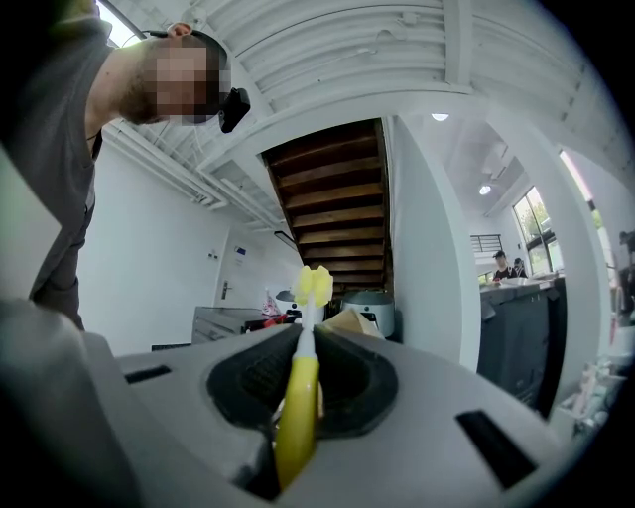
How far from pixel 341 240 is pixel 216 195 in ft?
6.081

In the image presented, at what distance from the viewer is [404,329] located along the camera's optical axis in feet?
4.293

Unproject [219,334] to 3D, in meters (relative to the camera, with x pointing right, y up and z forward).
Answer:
(-0.512, -0.460, 0.713)

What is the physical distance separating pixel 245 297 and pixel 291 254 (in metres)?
1.932

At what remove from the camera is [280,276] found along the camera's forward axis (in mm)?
3798

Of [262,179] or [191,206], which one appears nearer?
[262,179]

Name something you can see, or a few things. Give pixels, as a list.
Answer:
- brush [297, 412]

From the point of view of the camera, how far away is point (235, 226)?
105.39 inches

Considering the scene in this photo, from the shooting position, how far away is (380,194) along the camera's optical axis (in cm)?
144.2

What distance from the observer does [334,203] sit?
5.504 feet

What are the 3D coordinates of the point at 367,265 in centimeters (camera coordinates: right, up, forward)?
(84.0, -17.2, 210.5)

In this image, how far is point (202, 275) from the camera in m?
2.025

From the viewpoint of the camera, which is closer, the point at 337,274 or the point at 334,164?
the point at 334,164

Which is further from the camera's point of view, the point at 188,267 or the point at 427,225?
the point at 188,267

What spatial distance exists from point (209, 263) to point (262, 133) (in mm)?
2010

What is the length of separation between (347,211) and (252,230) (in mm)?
2175

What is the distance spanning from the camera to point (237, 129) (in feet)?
4.035

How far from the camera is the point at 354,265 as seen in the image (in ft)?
7.151
